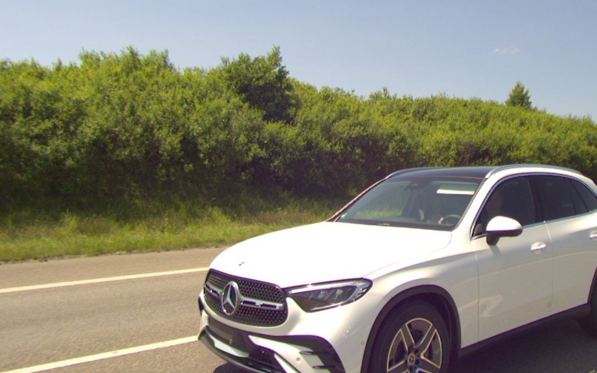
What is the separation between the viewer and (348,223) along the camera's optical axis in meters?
4.88

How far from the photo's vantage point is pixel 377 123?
29.5 meters

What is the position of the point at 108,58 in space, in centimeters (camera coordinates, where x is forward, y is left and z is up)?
(2489, 824, 541)

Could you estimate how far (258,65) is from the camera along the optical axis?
86.3 ft

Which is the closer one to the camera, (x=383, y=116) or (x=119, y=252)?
(x=119, y=252)

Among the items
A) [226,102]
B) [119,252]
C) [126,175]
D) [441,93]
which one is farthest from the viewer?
[441,93]

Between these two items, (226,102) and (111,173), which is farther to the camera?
(226,102)

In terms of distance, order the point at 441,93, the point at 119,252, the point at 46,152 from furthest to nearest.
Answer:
the point at 441,93 → the point at 46,152 → the point at 119,252

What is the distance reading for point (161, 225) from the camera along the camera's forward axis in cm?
1693

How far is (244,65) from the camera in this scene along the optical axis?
26572mm

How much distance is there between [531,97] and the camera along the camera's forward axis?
53352mm

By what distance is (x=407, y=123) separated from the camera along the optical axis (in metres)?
35.0

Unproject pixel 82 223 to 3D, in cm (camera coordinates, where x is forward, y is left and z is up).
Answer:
(1612, 604, -99)

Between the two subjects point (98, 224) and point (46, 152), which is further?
point (46, 152)

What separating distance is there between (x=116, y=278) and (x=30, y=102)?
12626 mm

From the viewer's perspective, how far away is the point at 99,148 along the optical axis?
20271 millimetres

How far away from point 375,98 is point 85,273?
35.1 meters

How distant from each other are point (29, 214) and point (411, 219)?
15.7 metres

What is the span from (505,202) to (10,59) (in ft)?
80.8

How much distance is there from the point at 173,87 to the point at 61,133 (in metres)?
6.39

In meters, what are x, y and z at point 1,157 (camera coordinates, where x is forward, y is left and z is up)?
(17.59, 8.94, 0.87)

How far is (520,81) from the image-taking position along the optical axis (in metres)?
53.5

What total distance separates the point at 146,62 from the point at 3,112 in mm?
10957
